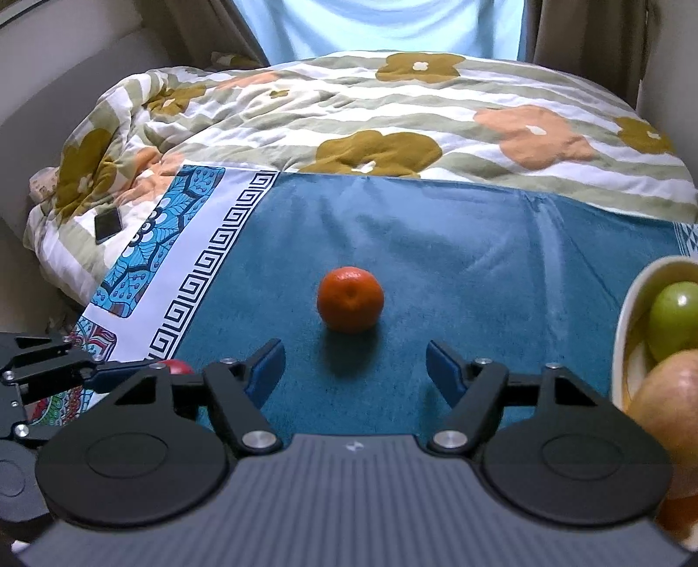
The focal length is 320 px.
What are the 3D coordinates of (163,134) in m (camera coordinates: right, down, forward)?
(-0.578, -0.407, 0.809)

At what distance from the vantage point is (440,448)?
5.5cm

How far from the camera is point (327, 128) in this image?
2.355ft

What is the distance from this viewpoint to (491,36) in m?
1.037

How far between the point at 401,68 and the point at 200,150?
65.3cm

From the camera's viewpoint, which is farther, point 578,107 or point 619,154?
point 578,107

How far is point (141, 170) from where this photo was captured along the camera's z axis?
75.4 cm

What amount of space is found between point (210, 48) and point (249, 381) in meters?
1.760

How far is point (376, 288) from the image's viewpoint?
0.571 feet

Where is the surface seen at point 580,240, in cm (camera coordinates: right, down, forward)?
(17.0, -2.0, 20.0)

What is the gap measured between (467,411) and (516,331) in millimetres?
123

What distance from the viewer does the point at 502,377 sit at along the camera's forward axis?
84 millimetres

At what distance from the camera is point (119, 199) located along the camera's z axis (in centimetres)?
69.7

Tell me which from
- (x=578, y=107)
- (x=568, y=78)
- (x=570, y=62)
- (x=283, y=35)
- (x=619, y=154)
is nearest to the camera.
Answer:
(x=619, y=154)

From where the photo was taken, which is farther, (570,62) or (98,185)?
(570,62)

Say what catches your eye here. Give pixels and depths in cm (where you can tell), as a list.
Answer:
- black phone (108, 223): 63.7 cm
- cream bowl (628, 314): 12.6 cm
- apple (668, 401)
- green fruit (674, 319)
- floral quilt (393, 118): 67.9 cm

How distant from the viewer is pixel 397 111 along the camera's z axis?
704 millimetres

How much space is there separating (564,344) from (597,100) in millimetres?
993
